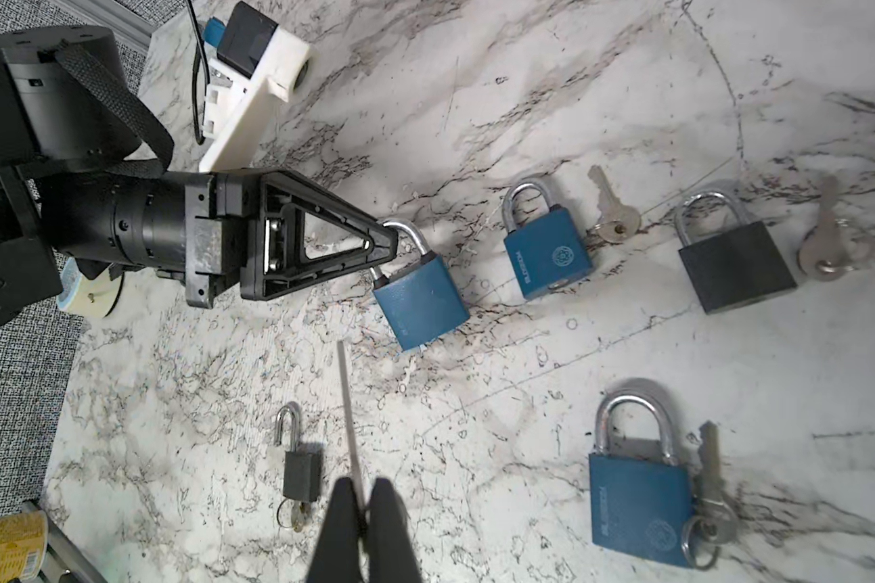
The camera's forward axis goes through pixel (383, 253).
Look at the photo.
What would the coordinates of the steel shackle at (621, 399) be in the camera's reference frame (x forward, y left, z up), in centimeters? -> [20.5, -11.3, -6.5]
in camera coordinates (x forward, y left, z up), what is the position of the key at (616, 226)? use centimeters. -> [22.9, -12.5, 0.9]
